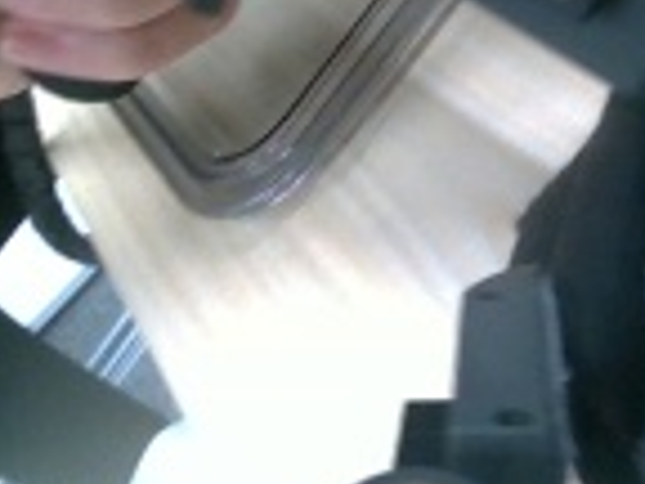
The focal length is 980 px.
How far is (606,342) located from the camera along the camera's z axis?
9.9 centimetres

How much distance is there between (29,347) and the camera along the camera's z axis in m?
0.463

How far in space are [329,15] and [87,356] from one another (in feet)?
4.391

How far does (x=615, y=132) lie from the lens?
9.8 cm

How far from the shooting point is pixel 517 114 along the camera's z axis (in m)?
0.175

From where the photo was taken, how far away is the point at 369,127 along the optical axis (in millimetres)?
203

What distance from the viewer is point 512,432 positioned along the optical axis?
7.2cm

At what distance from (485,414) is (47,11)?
0.462 feet

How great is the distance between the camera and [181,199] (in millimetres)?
230

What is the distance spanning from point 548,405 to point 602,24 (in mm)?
45

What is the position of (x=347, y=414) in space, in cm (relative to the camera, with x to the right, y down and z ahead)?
(0.5, 3.1, 17.5)

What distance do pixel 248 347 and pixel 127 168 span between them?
0.079 metres

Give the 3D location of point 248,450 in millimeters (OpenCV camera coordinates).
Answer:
(-13, 39, 188)

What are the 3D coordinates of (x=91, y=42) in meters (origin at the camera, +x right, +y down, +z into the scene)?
(-0.041, -0.037, 0.195)

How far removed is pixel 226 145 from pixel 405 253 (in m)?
0.066

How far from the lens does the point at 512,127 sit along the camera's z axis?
0.175 metres

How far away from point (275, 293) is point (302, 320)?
0.45 inches

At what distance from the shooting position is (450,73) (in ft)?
0.631
